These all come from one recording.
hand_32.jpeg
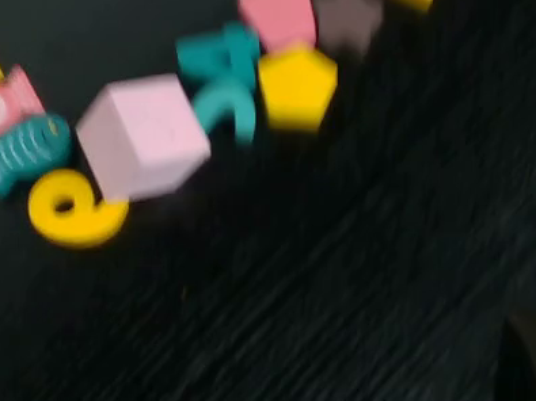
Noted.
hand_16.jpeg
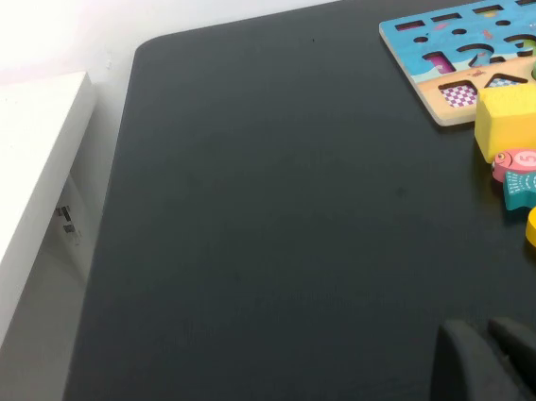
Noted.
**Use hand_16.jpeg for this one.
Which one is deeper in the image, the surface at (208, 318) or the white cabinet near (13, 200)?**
white cabinet near (13, 200)

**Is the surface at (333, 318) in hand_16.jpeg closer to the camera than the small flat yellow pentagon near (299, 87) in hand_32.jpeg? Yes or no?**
Yes

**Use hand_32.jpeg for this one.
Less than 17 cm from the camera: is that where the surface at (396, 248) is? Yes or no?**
No

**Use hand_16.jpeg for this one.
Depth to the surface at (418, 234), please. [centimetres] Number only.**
32.6

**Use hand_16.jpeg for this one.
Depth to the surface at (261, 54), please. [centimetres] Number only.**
55.0

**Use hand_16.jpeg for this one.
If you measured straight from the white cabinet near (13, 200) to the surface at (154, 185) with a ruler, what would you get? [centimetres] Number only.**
13.4

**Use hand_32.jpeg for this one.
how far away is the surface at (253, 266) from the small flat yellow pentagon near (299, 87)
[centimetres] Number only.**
8.0

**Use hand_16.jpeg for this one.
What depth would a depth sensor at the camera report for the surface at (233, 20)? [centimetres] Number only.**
64.1

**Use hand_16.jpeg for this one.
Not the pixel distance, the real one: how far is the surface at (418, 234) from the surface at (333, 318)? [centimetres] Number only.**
7.6

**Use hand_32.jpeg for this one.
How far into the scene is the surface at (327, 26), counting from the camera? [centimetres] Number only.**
37.4

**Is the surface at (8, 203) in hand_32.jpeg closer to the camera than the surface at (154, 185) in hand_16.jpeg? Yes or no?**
Yes

